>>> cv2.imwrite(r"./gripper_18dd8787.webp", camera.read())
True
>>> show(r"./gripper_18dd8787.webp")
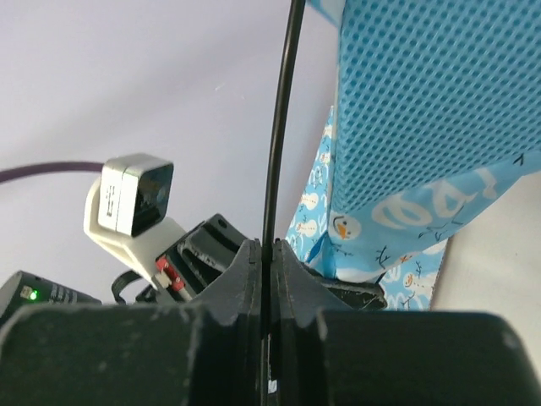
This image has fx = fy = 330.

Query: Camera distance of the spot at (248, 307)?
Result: 0.074 m.
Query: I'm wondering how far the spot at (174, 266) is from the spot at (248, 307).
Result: 0.115 m.
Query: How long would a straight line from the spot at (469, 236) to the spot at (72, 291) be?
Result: 0.381 m.
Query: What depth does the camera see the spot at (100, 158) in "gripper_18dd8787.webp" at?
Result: 0.546 m.
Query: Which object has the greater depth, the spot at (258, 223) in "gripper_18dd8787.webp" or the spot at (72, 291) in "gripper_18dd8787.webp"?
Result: The spot at (258, 223) in "gripper_18dd8787.webp".
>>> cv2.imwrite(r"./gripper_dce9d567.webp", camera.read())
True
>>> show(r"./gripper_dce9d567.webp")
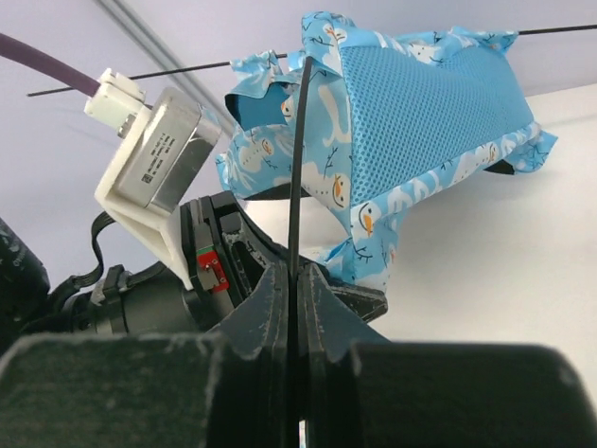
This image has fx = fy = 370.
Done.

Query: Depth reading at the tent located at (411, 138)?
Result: 0.228 m.
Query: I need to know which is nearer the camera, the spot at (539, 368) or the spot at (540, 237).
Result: The spot at (539, 368).
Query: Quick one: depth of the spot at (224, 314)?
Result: 0.169 m.
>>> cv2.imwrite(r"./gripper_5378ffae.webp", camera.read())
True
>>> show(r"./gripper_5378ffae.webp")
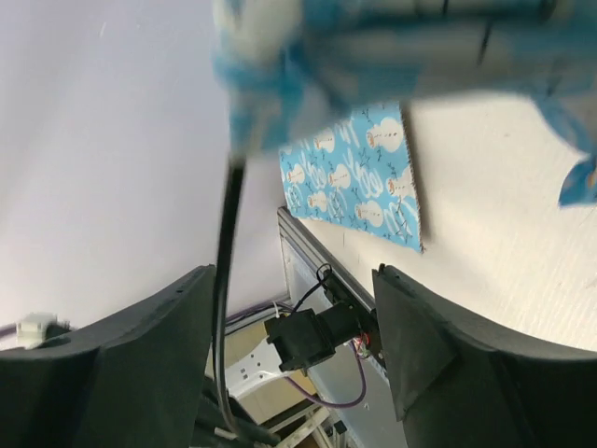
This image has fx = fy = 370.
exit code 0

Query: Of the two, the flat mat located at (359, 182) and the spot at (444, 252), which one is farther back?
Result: The flat mat located at (359, 182).
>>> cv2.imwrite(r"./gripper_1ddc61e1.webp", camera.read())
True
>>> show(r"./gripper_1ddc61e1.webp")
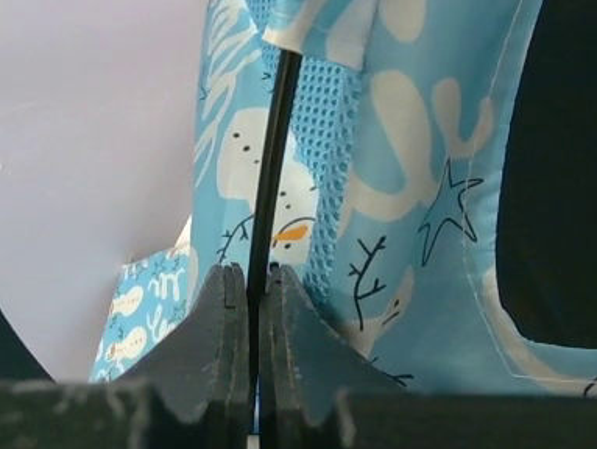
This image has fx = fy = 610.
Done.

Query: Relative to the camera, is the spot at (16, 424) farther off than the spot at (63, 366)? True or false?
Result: False.
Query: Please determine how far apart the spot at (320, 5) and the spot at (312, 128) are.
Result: 0.038 m.
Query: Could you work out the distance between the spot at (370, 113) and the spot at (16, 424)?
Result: 0.117 m.
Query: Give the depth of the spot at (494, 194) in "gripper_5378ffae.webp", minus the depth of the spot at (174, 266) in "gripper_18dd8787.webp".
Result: 0.123 m.
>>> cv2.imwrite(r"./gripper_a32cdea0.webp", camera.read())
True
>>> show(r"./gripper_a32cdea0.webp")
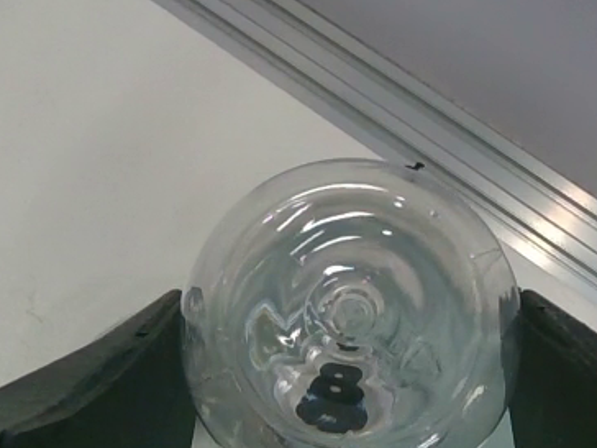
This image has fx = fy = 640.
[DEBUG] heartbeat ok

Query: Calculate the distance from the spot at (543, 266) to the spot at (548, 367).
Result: 0.275 m.
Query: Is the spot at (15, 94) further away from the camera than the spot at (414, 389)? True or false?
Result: True.
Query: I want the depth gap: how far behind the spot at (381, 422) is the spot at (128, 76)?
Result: 0.288 m.
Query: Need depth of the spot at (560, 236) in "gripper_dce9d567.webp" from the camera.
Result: 0.432 m.
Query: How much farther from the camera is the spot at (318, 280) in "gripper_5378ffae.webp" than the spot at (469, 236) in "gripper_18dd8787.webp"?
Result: 0.323 m.
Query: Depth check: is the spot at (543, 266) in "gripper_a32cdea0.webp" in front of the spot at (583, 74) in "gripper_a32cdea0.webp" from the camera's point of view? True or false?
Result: False.
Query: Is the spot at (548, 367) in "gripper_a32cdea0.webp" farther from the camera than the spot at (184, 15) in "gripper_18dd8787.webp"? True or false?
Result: False.
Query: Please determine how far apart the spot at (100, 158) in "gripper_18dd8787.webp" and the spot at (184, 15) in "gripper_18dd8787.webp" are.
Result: 0.277 m.
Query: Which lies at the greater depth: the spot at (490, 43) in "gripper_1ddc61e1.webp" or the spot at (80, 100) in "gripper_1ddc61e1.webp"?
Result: The spot at (80, 100) in "gripper_1ddc61e1.webp".
